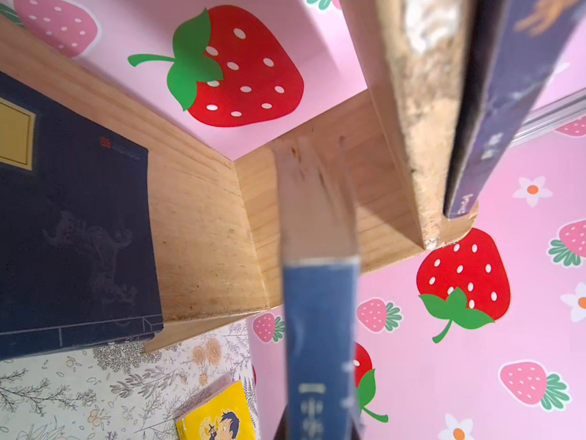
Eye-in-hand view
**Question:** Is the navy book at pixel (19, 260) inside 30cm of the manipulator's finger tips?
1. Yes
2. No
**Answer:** 1

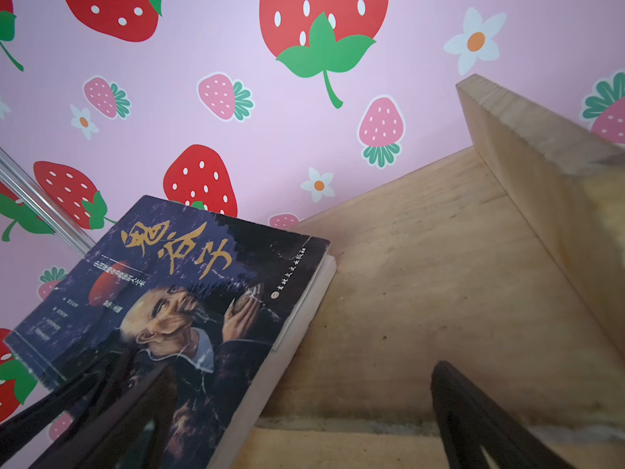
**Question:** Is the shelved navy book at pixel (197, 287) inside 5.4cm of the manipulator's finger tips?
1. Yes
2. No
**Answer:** 2

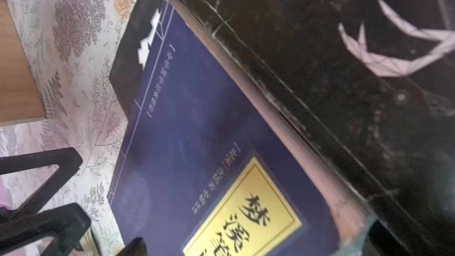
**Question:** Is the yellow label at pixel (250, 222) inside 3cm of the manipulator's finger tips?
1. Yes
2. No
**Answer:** 1

